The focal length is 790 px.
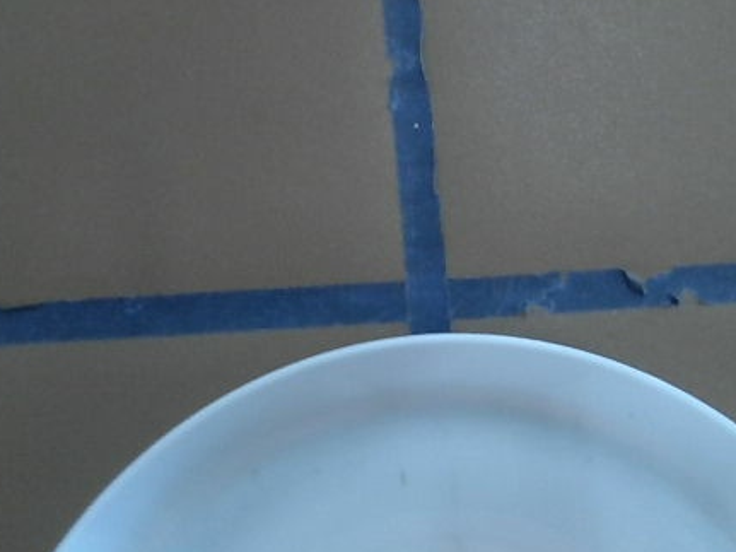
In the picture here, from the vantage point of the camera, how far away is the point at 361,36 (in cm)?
19.9

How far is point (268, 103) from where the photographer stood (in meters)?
0.195

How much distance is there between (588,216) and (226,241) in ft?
0.282

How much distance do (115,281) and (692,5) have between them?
15.8 centimetres

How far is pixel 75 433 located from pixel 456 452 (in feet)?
0.277

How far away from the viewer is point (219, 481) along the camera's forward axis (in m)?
0.163

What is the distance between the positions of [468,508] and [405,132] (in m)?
0.090

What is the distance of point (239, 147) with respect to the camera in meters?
0.192

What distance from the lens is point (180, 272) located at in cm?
18.5

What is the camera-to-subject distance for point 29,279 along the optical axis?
7.25 inches

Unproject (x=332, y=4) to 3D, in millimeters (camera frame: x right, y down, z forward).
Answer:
(-9, -68, 201)

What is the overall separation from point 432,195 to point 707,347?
0.073m

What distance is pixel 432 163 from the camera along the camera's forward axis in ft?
0.628

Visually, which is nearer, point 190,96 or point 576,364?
point 576,364

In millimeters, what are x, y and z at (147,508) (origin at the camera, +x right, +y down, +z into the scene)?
(-45, 47, 159)

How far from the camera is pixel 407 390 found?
166mm

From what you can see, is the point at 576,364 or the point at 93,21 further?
the point at 93,21

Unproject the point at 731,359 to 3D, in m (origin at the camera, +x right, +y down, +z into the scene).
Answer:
(0.084, 0.019, 0.180)

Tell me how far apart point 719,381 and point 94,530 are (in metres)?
0.139

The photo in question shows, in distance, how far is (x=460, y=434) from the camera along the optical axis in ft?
0.554
